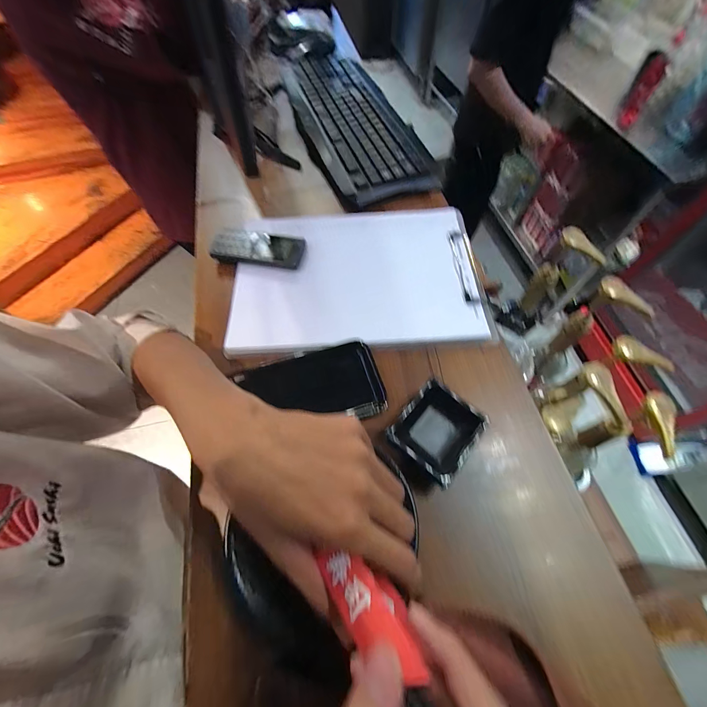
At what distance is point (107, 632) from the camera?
0.672 feet

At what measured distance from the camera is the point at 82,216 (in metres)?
1.94

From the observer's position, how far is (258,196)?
50.7 centimetres

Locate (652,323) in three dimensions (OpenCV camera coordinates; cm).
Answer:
(118.2, -11.7, 127.9)

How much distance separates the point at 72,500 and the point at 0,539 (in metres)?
0.05

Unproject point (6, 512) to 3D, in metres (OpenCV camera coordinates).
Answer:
(-0.201, 0.092, 0.187)

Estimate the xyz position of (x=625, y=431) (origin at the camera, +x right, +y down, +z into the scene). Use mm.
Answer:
(350, 101, 416)

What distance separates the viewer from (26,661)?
0.16 meters

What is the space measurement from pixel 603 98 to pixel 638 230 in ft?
2.21

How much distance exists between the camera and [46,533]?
19.8 centimetres

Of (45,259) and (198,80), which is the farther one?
(45,259)

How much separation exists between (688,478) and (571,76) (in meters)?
1.65

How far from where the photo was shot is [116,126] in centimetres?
75.1

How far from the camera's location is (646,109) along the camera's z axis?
1091 millimetres

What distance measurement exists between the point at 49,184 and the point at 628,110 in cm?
299.4

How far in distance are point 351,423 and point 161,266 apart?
228.4 centimetres

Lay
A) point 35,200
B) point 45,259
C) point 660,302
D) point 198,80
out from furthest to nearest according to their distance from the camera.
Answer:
point 35,200 → point 45,259 → point 660,302 → point 198,80

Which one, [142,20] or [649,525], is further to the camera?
[649,525]

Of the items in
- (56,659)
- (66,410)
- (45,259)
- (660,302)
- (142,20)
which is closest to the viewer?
(56,659)

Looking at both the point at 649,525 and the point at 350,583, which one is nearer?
the point at 350,583

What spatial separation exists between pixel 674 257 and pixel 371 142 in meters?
1.29

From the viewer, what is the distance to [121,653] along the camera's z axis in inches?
8.25

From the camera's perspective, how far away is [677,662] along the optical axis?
0.36 m
